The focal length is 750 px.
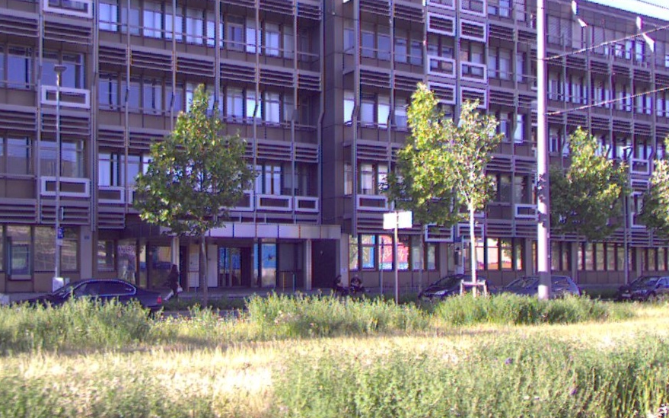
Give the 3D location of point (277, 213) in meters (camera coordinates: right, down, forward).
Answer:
(-3.41, 0.26, 43.88)

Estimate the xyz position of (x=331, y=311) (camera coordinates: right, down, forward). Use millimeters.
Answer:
(-77, 2007, 15296)

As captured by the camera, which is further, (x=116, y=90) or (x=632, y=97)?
(x=632, y=97)

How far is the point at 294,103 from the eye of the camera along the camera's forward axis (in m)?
45.3

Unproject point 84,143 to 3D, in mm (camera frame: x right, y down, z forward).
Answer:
(-12003, -3048, 35152)

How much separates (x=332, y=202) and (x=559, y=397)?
37.1 metres

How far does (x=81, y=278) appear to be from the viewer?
113ft

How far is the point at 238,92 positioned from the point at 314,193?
714 centimetres

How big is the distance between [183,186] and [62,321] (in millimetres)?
16002

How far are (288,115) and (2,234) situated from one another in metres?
17.6

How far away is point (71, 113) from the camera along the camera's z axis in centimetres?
3483

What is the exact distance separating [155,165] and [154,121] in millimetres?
11781

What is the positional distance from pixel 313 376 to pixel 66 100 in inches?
1219

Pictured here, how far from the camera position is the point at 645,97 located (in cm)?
6226

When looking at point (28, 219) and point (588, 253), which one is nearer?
point (28, 219)

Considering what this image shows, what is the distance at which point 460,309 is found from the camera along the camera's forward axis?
19.0 m

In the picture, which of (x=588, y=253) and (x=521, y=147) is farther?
(x=588, y=253)

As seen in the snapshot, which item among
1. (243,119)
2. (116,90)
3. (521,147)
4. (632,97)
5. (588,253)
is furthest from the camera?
(632,97)

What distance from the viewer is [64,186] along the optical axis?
1315 inches

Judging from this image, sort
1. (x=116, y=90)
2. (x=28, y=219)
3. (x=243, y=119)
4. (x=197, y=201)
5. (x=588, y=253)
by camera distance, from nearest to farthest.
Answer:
(x=197, y=201) < (x=28, y=219) < (x=116, y=90) < (x=243, y=119) < (x=588, y=253)

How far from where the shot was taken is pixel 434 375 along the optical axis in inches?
230

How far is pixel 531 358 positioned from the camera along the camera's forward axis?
6.65m

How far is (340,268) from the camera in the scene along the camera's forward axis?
43.3 m
